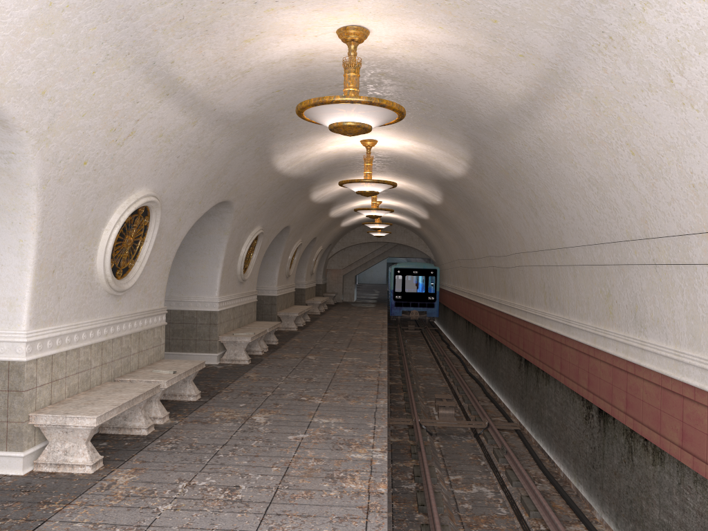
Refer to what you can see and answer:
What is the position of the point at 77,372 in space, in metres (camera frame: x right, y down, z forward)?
(-2.78, 1.07, 6.16)

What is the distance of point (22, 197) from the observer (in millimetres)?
4952

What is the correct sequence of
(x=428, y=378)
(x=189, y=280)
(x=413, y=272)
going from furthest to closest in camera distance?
(x=413, y=272) → (x=428, y=378) → (x=189, y=280)

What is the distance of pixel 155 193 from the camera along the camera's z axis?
7077 millimetres

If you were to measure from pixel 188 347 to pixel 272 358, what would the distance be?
1678 mm

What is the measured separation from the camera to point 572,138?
230 inches

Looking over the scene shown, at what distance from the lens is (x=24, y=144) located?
4.52 metres

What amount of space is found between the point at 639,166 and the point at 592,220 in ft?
5.57

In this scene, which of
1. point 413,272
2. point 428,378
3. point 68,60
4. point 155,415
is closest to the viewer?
point 68,60

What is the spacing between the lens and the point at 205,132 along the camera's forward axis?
275 inches

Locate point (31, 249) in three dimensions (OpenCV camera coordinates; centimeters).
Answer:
(-273, -14, 519)

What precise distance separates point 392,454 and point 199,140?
5.50 meters

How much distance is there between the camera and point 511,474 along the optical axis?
8.43 m

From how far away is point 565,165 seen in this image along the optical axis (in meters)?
6.49

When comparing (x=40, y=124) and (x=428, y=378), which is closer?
(x=40, y=124)

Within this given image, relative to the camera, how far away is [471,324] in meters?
18.7

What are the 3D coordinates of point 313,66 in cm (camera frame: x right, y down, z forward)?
(-43, -210, 647)

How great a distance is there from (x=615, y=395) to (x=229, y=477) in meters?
4.16

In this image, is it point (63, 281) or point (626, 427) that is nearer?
point (63, 281)

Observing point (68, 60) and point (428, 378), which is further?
point (428, 378)

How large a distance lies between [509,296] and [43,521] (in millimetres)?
9721

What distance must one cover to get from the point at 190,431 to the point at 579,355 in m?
4.89

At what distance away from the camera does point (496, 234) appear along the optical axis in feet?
39.9
